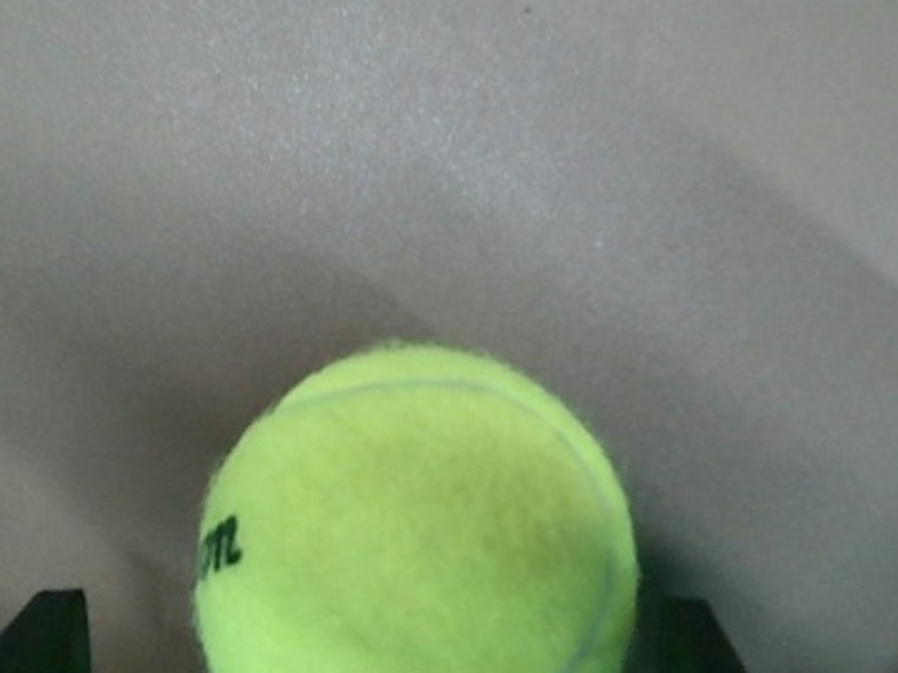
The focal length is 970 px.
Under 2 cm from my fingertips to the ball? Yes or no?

no

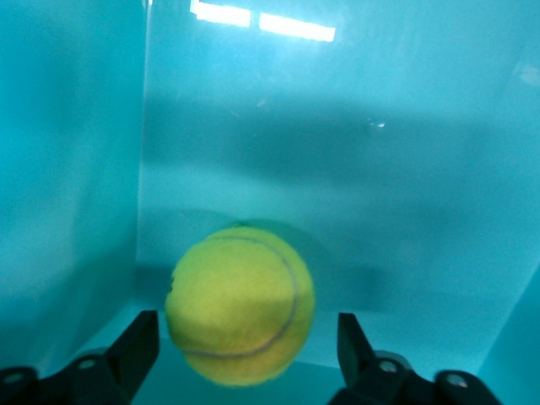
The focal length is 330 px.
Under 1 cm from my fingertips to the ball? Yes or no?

no

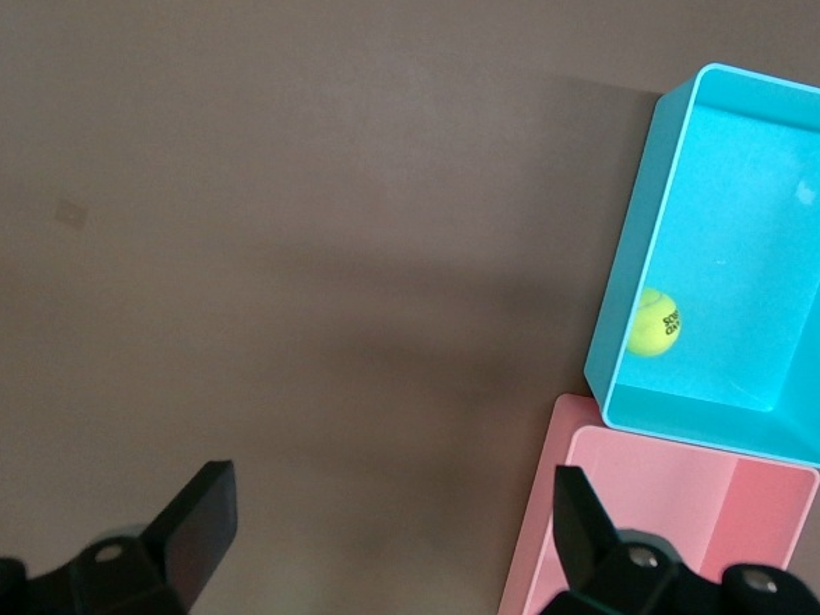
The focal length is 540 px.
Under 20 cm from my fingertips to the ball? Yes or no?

no

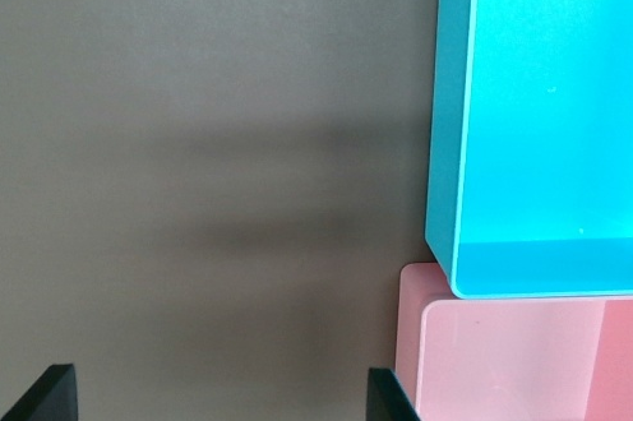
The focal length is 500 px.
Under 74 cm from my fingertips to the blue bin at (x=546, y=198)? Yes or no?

yes

